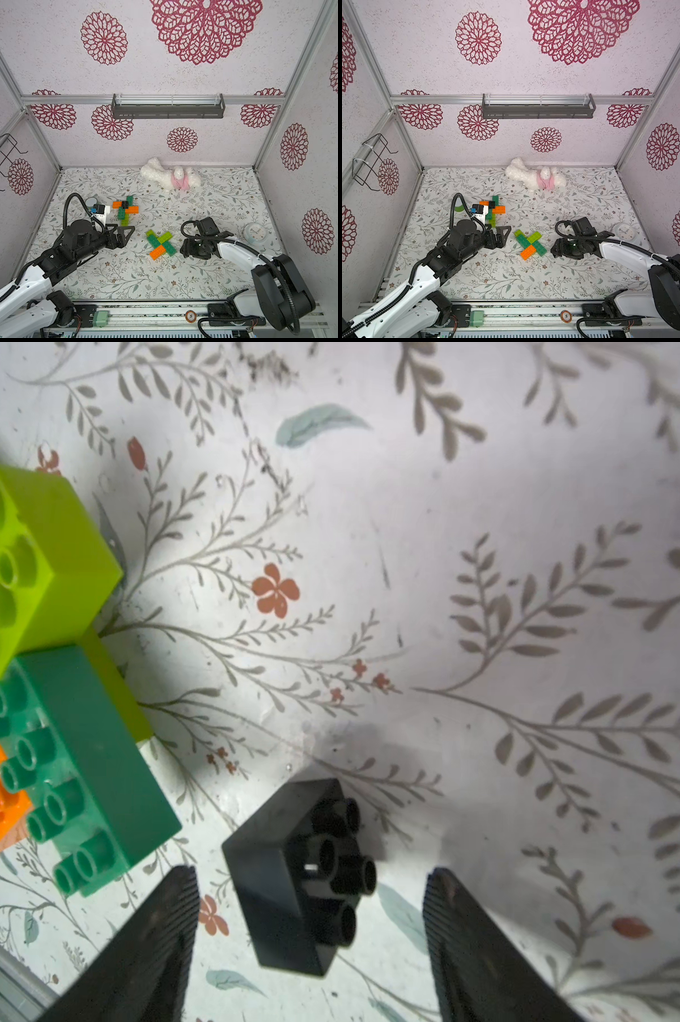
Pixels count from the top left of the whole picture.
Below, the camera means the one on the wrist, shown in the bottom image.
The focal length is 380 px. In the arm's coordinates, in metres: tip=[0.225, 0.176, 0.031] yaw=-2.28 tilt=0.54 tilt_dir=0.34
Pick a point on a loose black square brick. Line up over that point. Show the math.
Loose black square brick: at (302, 883)
Going straight down, the gripper lands at: (313, 892)
Error right in the picture ≈ 0.003 m
Error up in the picture ≈ 0.010 m
Picture right, in the arm's axes = (cos(yaw), sin(yaw)) = (cos(-2.28), sin(-2.28)) = (-0.651, -0.759)
Picture up, in the arm's axes = (-sin(yaw), cos(yaw)) = (0.759, -0.651)
Move = error right · picture right + error up · picture up = 0.003 · (-0.651, -0.759) + 0.010 · (0.759, -0.651) = (0.006, -0.009) m
Goal = tip + move = (0.225, 0.176) + (0.006, -0.009) = (0.231, 0.167) m
Distance to move = √(0.006² + (-0.009)²) = 0.011 m
Already lined up (within 0.02 m)? 0.011 < 0.02, so yes
